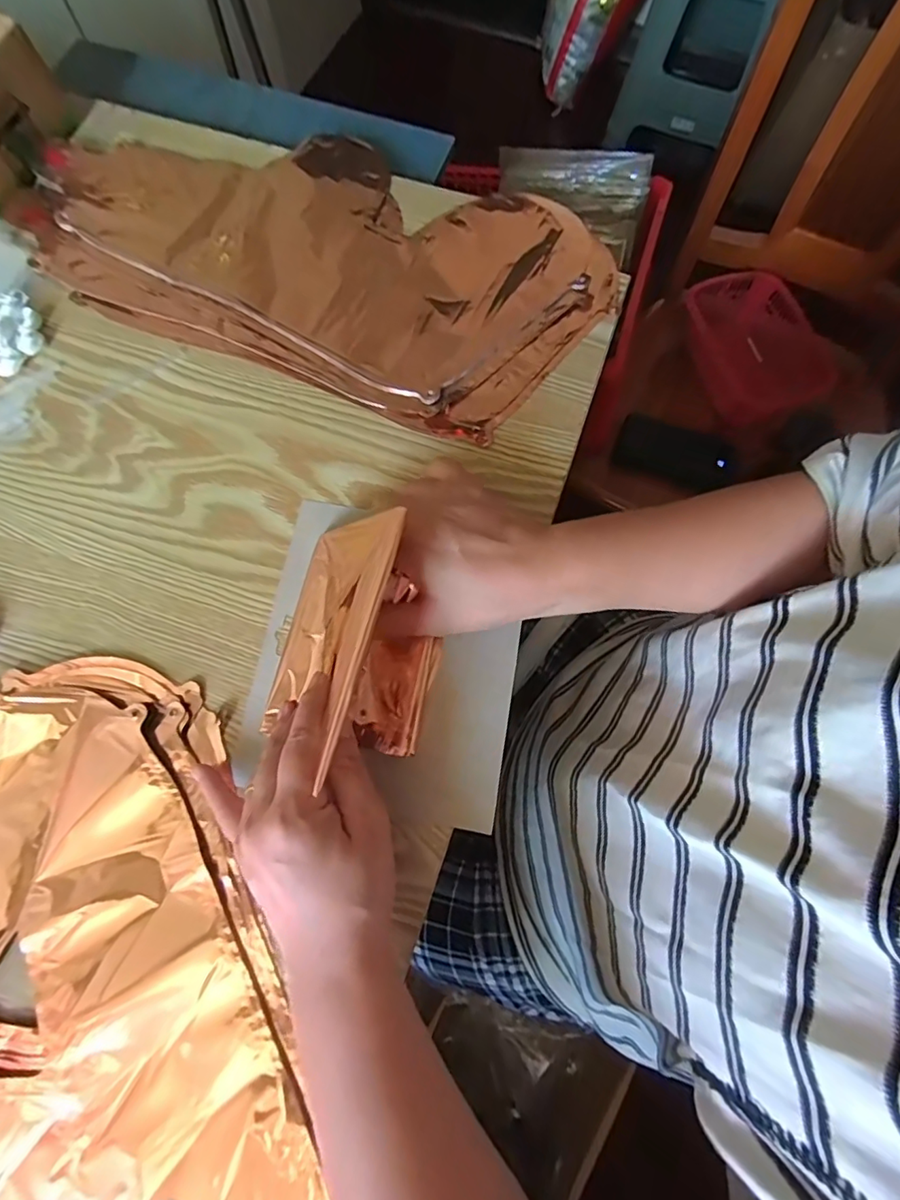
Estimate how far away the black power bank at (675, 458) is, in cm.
71.7
